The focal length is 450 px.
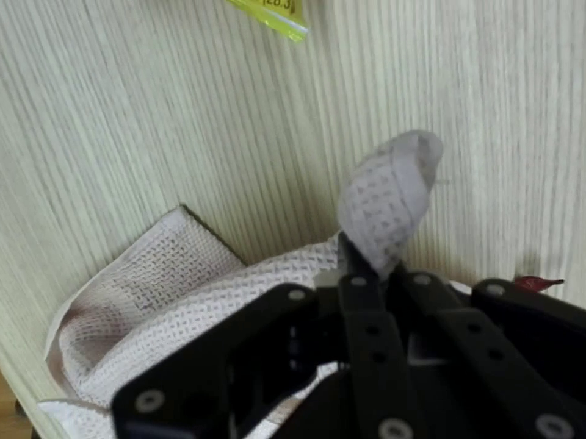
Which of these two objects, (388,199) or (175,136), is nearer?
(388,199)

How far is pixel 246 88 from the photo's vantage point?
0.25m

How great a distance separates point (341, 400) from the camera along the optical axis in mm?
87

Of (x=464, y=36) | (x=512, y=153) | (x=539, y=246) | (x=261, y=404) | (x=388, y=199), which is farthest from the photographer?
(x=539, y=246)

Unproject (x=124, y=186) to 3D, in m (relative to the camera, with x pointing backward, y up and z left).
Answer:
(-0.275, 0.020, 0.105)

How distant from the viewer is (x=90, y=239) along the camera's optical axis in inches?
11.42

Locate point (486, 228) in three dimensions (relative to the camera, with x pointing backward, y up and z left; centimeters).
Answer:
(-28.2, -0.6, -12.1)

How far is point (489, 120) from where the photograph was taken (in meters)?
0.26

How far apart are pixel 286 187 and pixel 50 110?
14.5 centimetres

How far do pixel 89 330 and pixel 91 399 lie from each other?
0.04m

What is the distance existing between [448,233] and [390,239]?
153 mm

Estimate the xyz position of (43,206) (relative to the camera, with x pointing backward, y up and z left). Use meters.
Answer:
(-0.281, 0.008, 0.159)

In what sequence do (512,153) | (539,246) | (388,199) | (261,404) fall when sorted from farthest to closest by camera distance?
(539,246) > (512,153) > (388,199) > (261,404)

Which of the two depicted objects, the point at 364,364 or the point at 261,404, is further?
the point at 261,404

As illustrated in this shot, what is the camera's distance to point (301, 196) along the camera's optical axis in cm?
27.6

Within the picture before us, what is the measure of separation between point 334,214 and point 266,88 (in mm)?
86

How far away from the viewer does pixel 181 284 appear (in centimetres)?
29.5

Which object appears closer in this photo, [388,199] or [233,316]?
[233,316]

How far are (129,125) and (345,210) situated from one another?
16.1 cm

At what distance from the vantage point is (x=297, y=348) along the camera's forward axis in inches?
4.83

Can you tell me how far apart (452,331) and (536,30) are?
206mm

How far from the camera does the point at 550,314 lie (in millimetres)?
112

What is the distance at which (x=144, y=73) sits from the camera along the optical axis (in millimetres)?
249
